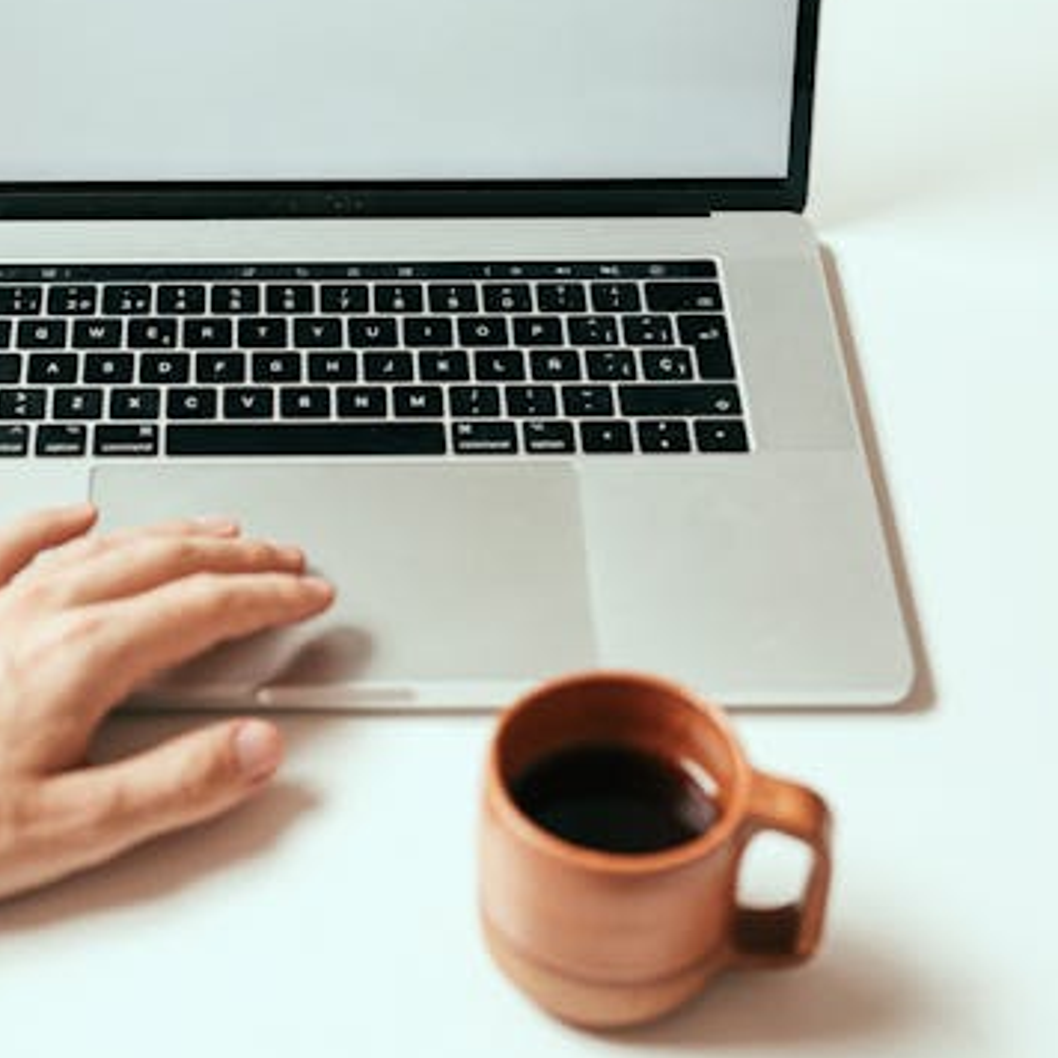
1. Tell me the distance between the laptop keyboard near (334, 364) and the coffee mug near (631, 848). Answer in centimetres. Answer in a sentence.
I get 24.8 centimeters.
2. Estimate the camera's range to the laptop keyboard. Answer in centimetres. Answer in a sentence.
It's 111.6 centimeters away.
3. what is distance of the laptop near (346, 117) to the camera
Answer in centimetres. Answer in a sentence.
The camera is 117.8 centimeters from the laptop near (346, 117).
4. From the camera's viewpoint, is the coffee mug near (631, 848) closer in than the keyboard key near (304, 438)? (Y/N)
Y.
5. am i right that point (979, 102) is further from camera than point (346, 521)
(Y/N)
Y.
6. camera to point (664, 961) distance pls
Answer in centimetres. Answer in a sentence.
Its depth is about 90.9 centimeters.
